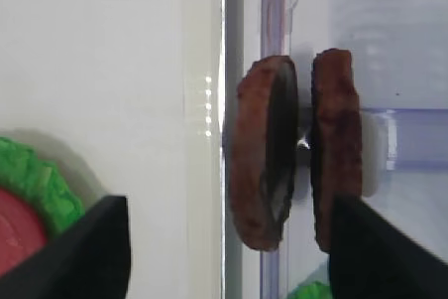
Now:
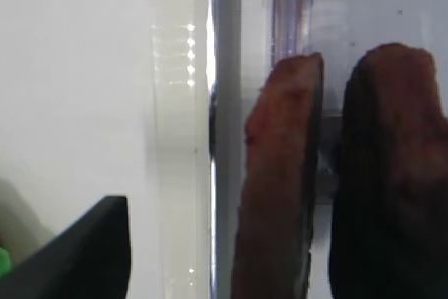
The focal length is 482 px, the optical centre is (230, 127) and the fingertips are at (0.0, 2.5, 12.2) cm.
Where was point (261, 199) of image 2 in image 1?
[245, 125]
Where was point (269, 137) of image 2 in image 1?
[249, 92]
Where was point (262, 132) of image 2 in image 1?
[246, 90]
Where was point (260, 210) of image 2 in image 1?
[244, 130]
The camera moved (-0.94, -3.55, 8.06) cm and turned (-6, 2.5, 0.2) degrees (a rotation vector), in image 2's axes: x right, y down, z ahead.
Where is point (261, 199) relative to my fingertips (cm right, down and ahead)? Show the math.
Match in image 1: (245, 125)
Lens distortion: small
Without the rotation = (245, 125) rotated by (6, -2.5, -0.2) degrees = (224, 74)
Shift in y = 74 - 199 = -125 px
Pixels from centre = 74 - 127 = -53 px
Depth = (focal length * move down - pixels from centre * move ahead) / shift = (482 * (-3.55) - (-53) * 8.06) / (-125) = (-1711.1 - (-427.18)) / (-125) = -1283.92 / (-125) = 10.3 cm
Right of the camera = (x - centre x) * depth / focal length = (261 - 230) * 10.3 / 482 = 0.7 cm
Down from the camera = (y - centre y) * depth / focal length = (199 - 127) * 10.3 / 482 = 1.5 cm
From the fingertips = (right, down, depth) - fingertips = (0.7, 1.5, 10.3) - (0.0, 2.5, 12.2) = (0.7, -1.0, -1.9) cm
Would closing now pinch that exact spot? maybe
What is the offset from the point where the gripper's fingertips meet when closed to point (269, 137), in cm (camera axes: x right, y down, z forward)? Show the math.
Match in image 1: (249, 92)
Lens distortion: small
Without the rotation = (249, 92) rotated by (6, -2.5, -0.2) degrees = (228, 41)
Shift in y = 41 - 137 = -96 px
Pixels from centre = 41 - 127 = -86 px
Depth = (focal length * move down - pixels from centre * move ahead) / shift = (482 * (-3.55) - (-86) * 8.06) / (-96) = (-1711.1 - (-693.16)) / (-96) = -1017.94 / (-96) = 10.6 cm
Right of the camera = (x - centre x) * depth / focal length = (269 - 230) * 10.6 / 482 = 0.9 cm
Down from the camera = (y - centre y) * depth / focal length = (137 - 127) * 10.6 / 482 = 0.2 cm
From the fingertips = (right, down, depth) - fingertips = (0.9, 0.2, 10.6) - (0.0, 2.5, 12.2) = (0.9, -2.3, -1.6) cm
Would closing now pinch that exact spot? no
